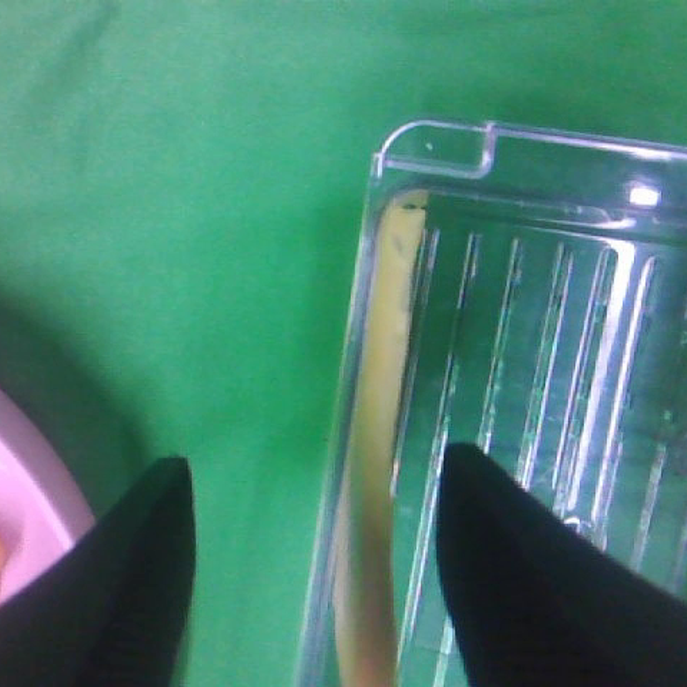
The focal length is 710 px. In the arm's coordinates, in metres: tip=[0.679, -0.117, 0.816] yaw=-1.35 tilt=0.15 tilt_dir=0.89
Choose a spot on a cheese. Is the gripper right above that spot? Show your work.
Cheese: at (372, 485)
Where the gripper would land: (324, 370)
Offset right in the image ≈ 0.011 m
Offset up in the image ≈ 0.008 m (measured parallel to the ground, though from here the point appears below the landing spot)
Image right, in the arm's axes = (cos(yaw), sin(yaw)) = (cos(-1.35), sin(-1.35)) = (0.219, -0.976)
Image up, in the arm's axes = (-sin(yaw), cos(yaw)) = (0.976, 0.219)
Move = offset right * image right + offset up * image up = 0.011 * (0.219, -0.976) + 0.008 * (0.976, 0.219) = (0.010, -0.009) m
Goal = tip + move = (0.679, -0.117) + (0.010, -0.009) = (0.689, -0.126) m
Distance to move = sqrt(0.010^2 + (-0.009)^2) = 0.013 m
Lined up (within 0.02 m)? 0.013 < 0.02, so yes
